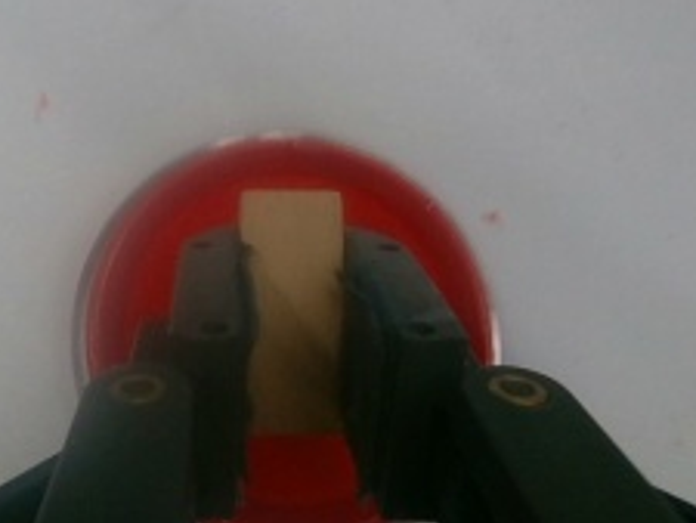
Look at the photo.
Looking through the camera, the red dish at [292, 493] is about 11.5 cm away.
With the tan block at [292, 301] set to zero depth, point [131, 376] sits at -2.4 cm.
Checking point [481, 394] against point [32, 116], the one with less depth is point [481, 394].
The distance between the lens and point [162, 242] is 12.1 cm.
